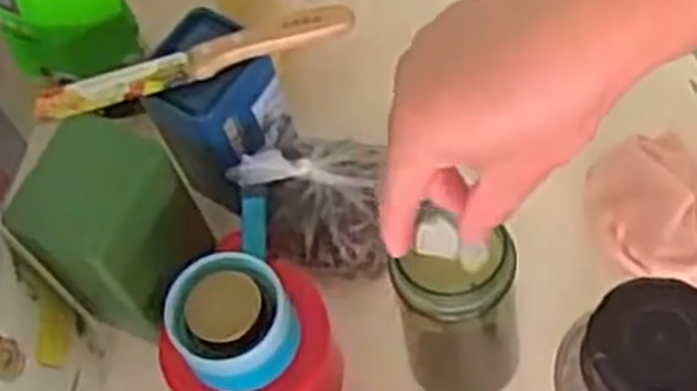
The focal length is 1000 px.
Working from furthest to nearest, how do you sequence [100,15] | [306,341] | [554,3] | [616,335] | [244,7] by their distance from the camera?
[244,7] → [100,15] → [306,341] → [616,335] → [554,3]

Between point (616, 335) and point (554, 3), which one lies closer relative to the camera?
point (554, 3)

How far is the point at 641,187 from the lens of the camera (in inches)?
26.56

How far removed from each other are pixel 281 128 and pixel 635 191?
0.811ft

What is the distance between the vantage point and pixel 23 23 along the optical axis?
27.07 inches

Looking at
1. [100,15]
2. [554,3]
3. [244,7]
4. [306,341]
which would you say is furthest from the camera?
[244,7]

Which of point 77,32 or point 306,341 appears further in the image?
point 77,32

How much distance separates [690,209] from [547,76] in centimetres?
28.7

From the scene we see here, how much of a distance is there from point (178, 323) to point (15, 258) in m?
0.113

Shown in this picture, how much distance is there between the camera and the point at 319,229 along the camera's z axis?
676 millimetres

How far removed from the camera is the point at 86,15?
67.5cm

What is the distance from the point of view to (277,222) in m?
0.676

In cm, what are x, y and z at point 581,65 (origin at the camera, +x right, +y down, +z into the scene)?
(9.1, -5.1, 38.8)

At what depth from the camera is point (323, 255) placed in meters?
0.677

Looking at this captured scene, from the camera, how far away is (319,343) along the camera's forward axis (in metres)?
0.610

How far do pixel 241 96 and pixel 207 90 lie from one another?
0.022 m

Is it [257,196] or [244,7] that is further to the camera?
[244,7]

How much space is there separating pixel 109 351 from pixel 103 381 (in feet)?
0.069

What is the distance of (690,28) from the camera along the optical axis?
1.233 feet

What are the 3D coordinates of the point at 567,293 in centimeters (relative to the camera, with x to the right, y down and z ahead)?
(14.3, 6.4, 65.0)

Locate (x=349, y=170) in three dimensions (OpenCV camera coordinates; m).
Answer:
(0.001, -0.017, 0.672)

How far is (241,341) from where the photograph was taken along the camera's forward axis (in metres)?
0.561

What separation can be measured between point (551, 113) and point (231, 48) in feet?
0.941
